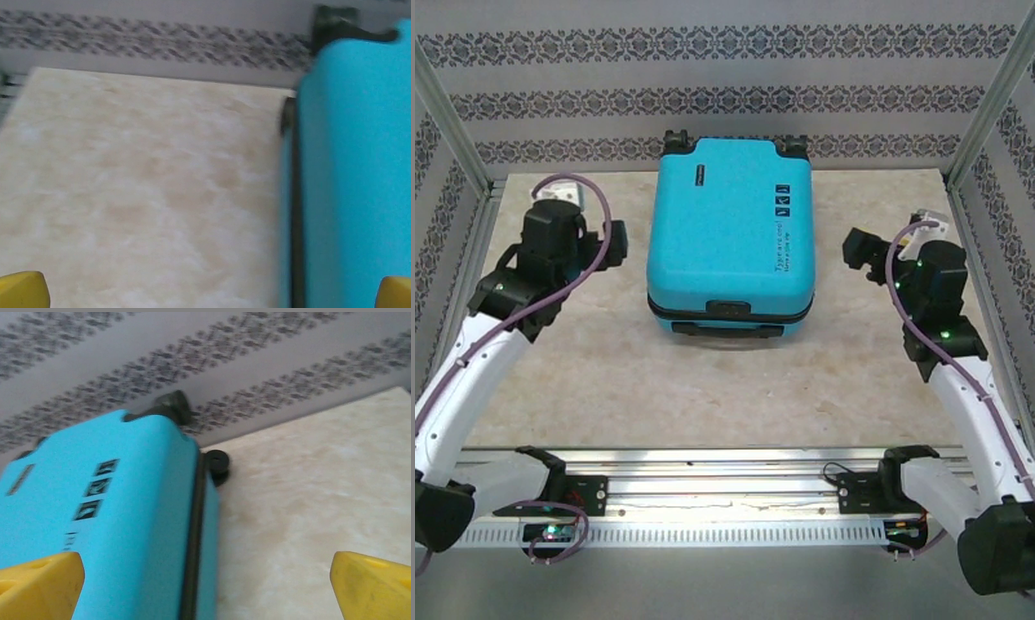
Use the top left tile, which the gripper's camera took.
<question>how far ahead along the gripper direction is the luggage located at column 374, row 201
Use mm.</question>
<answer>124</answer>
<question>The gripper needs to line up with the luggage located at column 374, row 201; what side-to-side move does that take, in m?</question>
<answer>0.111 right</answer>
